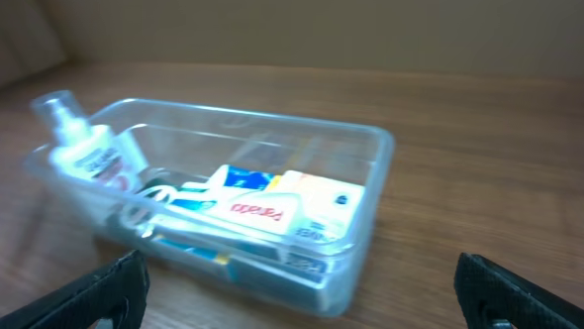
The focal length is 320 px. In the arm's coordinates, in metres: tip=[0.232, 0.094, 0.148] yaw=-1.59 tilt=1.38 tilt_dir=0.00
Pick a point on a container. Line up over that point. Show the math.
Container: pixel (181, 139)
Going straight down, the gripper lands: below the image
Gap right in the image ≈ -0.168 m
Gap up in the image ≈ 0.263 m
Image right, in the arm's axes = (cos(yaw), sin(yaw)) = (cos(-1.59), sin(-1.59)) = (-0.019, -1.000)
Image up, in the arm's axes = (-sin(yaw), cos(yaw)) = (1.000, -0.019)
Move = gap right * image right + gap up * image up = -0.168 * (-0.019, -1.000) + 0.263 * (1.000, -0.019) = (0.266, 0.163) m
Goal = tip + move = (0.232, 0.094) + (0.266, 0.163) = (0.498, 0.257) m
Distance to move = sqrt(0.266^2 + 0.163^2) = 0.312 m
Lined up before the move (within 0.02 m)? 0.312 >= 0.02, so no
